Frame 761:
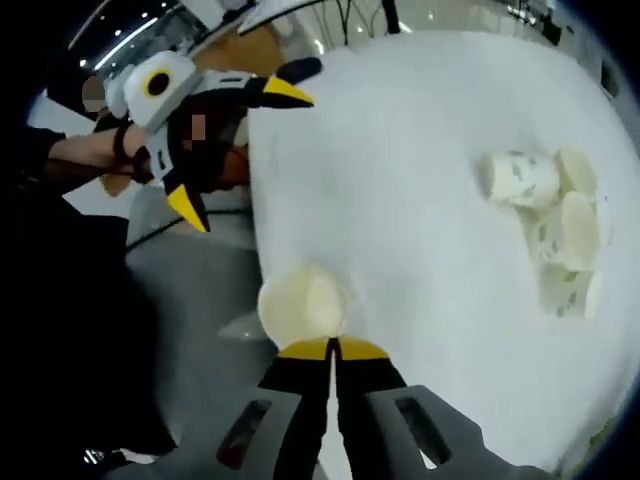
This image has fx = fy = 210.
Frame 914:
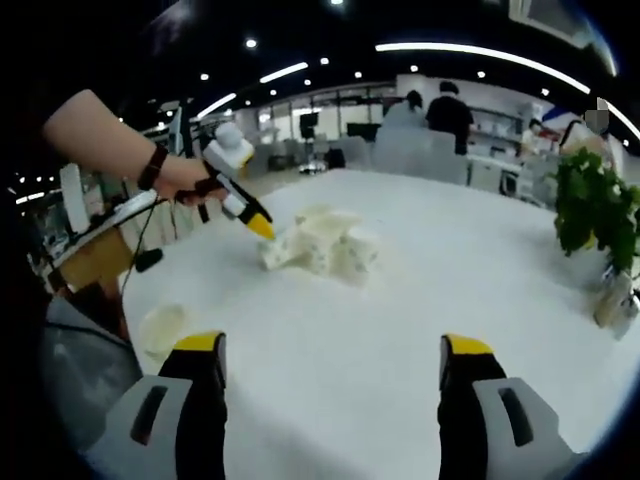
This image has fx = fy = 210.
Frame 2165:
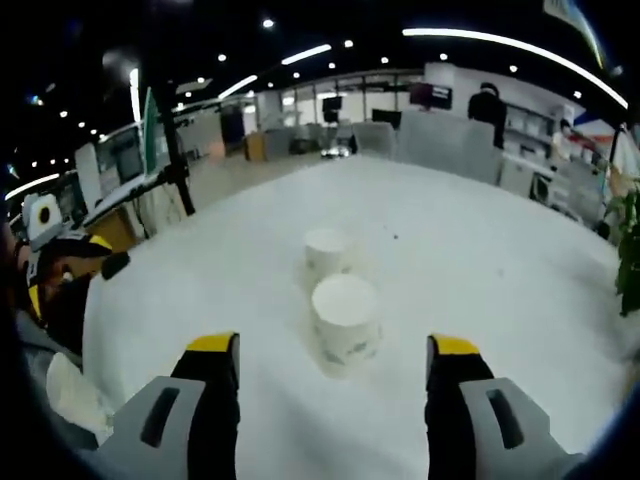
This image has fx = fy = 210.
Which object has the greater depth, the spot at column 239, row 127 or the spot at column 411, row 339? spot at column 239, row 127
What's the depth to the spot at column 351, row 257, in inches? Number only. 8.6
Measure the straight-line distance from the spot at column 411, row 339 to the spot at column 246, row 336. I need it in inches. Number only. 7.1
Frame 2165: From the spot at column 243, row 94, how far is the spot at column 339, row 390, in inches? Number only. 245.3
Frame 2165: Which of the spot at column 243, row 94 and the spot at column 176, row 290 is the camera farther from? spot at column 243, row 94
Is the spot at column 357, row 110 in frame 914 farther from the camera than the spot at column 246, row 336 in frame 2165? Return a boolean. true
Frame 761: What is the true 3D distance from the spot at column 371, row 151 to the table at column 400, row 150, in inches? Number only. 1.5
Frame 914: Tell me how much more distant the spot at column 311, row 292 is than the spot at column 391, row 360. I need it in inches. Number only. 4.5
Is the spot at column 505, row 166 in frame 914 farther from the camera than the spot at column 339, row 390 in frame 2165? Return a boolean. true
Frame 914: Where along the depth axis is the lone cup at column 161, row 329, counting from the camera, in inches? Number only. 6.5
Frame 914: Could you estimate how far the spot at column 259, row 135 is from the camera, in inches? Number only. 203.0
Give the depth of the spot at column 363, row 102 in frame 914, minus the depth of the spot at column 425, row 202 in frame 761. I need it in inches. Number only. 166.2
